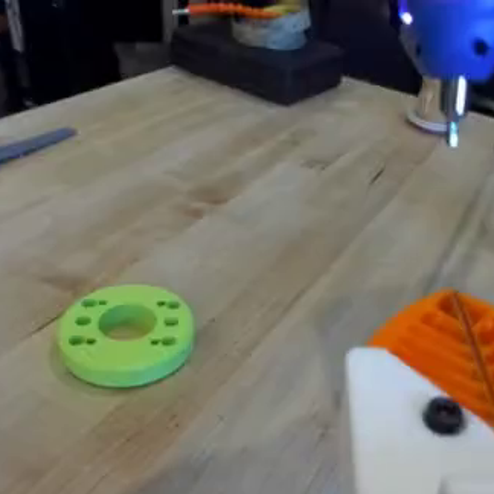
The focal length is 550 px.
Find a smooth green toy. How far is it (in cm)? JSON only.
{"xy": [127, 330], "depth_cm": 39.6}
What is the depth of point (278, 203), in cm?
58.4
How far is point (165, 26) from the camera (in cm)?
268.5
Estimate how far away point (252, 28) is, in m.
0.83
